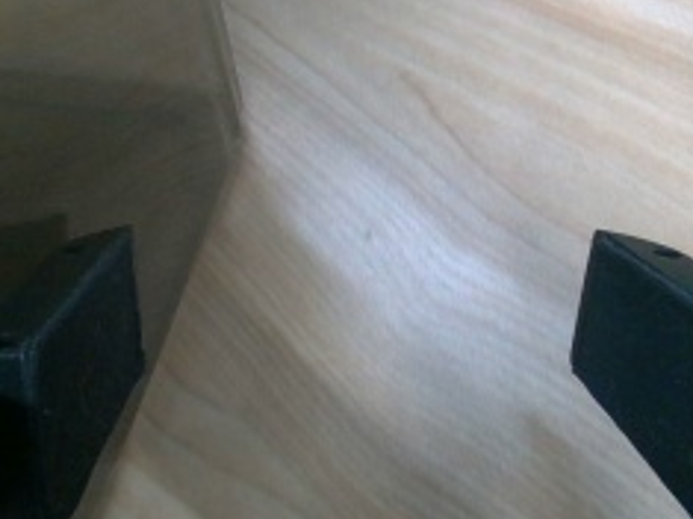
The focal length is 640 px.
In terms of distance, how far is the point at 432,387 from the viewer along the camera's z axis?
13.5 centimetres

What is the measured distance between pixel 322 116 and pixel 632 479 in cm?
11.0

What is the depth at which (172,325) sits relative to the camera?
0.484 feet

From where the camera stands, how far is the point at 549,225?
15.0 cm

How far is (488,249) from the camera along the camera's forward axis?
149 millimetres

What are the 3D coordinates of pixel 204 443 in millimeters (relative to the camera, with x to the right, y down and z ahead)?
(-30, 39, 134)

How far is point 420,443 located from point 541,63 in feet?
0.346

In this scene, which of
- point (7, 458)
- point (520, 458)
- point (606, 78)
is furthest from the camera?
point (606, 78)

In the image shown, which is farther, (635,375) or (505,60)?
(505,60)

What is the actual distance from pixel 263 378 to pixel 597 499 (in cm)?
6.8

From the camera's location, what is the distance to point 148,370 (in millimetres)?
143

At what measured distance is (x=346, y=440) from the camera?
13.1 cm

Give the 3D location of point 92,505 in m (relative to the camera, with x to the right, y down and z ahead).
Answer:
(-0.053, 0.051, 0.130)

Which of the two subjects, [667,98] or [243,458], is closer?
[243,458]

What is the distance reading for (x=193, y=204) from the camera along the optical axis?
0.536 feet

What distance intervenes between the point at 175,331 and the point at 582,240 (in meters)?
0.094

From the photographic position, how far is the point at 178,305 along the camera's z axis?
5.91 inches

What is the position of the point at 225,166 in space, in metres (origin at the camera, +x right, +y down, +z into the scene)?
(-0.032, -0.025, 0.168)

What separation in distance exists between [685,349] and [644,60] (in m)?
0.114

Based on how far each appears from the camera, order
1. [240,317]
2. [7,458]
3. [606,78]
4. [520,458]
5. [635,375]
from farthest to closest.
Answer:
[606,78]
[240,317]
[520,458]
[635,375]
[7,458]

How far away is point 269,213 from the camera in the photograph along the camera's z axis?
0.160 meters

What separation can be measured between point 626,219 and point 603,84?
0.133 feet

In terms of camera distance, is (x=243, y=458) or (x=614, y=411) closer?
(x=614, y=411)
